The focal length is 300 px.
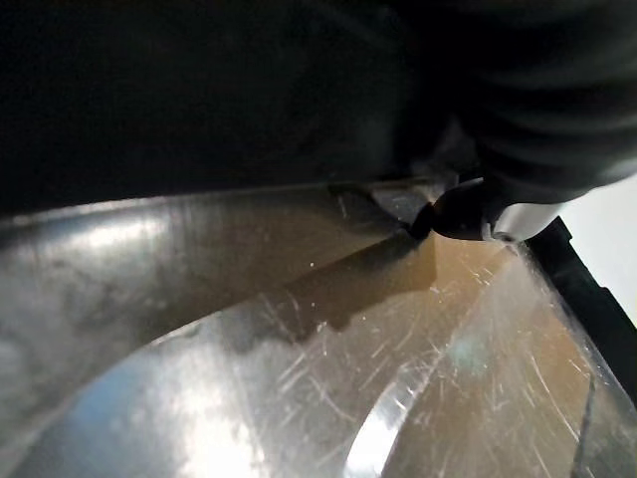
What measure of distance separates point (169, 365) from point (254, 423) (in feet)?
0.097

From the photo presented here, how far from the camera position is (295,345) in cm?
10.2

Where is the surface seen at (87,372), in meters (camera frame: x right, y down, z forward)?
(-0.056, 0.029, 0.070)

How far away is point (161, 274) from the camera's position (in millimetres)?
84

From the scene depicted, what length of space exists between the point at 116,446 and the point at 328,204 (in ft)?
0.313

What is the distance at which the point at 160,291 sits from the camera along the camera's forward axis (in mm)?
82

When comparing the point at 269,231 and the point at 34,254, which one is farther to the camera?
the point at 269,231

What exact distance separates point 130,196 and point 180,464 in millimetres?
72

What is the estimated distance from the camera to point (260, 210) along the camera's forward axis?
0.345ft

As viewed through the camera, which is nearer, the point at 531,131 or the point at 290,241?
the point at 531,131

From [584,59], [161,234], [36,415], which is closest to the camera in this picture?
[584,59]

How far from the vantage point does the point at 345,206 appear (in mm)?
123

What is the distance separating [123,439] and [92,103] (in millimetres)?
77

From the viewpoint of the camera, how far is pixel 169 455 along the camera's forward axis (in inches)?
2.91

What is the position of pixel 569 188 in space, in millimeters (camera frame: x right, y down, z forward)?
(64, -16, 80)

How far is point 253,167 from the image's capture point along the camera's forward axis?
9.9 centimetres

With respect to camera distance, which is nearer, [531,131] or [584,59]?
[584,59]

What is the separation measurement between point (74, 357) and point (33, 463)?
0.071 ft

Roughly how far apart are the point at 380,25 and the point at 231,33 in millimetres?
35

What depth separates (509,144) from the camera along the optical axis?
7.9 centimetres

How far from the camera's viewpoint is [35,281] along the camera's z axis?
0.069 meters

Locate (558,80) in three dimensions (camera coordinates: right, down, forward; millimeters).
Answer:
(44, -32, 56)

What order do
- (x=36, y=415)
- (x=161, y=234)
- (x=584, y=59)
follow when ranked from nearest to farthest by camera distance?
(x=584, y=59) < (x=36, y=415) < (x=161, y=234)
